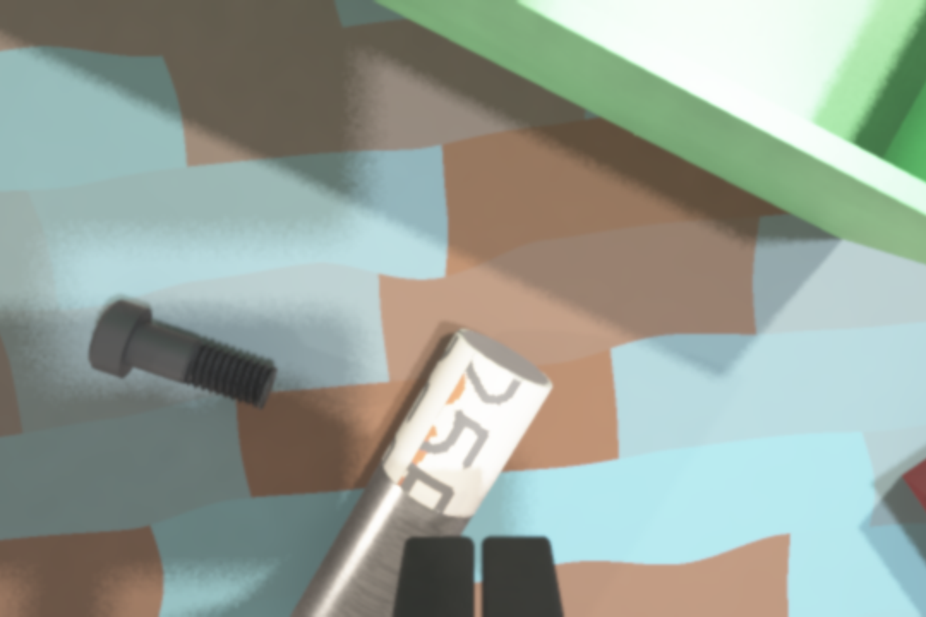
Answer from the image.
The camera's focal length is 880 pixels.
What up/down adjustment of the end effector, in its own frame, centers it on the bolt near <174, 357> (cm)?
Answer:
2.5 cm up in the wrist view.
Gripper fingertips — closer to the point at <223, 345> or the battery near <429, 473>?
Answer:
The battery near <429, 473> — that one's closer.
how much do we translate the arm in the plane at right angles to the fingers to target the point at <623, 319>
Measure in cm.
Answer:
Approximately 2.6 cm to the right and 2.9 cm up.
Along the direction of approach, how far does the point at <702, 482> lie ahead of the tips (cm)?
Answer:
Around 4.5 cm to go.
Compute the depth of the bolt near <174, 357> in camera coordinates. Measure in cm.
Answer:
The depth is 14.4 cm.
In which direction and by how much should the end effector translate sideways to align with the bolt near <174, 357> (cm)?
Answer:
Estimate: 4.9 cm to the left.
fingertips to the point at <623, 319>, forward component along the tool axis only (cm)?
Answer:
It's 4.4 cm.
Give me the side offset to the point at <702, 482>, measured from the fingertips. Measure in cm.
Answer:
Approximately 4.1 cm to the right.
